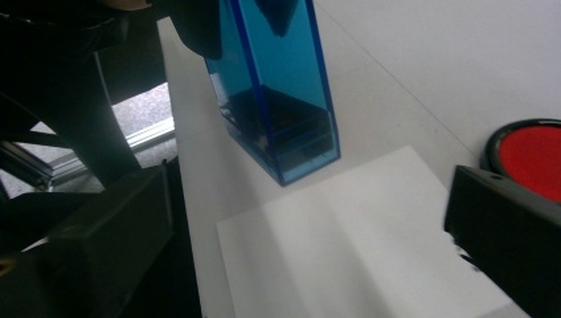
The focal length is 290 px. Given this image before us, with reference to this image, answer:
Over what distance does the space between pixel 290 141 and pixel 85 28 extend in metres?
0.289

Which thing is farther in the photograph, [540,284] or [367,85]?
[367,85]

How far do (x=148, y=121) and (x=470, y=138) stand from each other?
131.6 centimetres

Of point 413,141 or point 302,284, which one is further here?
point 413,141

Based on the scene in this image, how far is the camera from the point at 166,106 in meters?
1.315

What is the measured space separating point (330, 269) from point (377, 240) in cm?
3.3

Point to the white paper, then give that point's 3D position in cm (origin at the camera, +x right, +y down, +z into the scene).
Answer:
(343,239), at (3.9, 4.9, 17.6)

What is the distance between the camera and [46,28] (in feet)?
0.869

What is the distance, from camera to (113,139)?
0.393m

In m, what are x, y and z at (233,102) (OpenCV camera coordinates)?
(-0.015, -0.018, 0.094)

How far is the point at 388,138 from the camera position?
0.213 metres

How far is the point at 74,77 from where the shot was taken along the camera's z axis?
12.65 inches

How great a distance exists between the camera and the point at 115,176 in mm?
422

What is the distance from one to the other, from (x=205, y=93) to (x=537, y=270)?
278 millimetres

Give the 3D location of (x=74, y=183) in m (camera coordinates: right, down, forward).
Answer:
(-0.840, 0.103, 1.169)

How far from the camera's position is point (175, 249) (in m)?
0.199

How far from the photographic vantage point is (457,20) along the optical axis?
0.910 ft

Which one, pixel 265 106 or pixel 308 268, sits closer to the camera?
pixel 265 106
